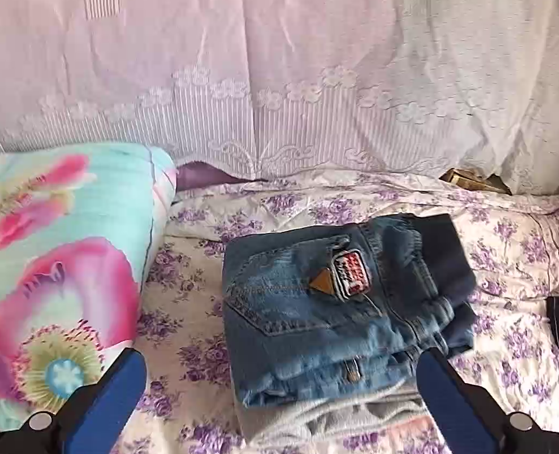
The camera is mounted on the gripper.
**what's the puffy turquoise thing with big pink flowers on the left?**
a pillow

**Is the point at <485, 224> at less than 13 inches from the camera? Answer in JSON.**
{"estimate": false}

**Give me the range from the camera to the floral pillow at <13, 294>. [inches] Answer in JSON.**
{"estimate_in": 9.6}

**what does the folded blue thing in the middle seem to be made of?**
denim

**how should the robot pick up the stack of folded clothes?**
support it from underneath and keep it level so the folds don't come undone.

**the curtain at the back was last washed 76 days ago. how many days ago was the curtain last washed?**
it was last washed 76 days ago.

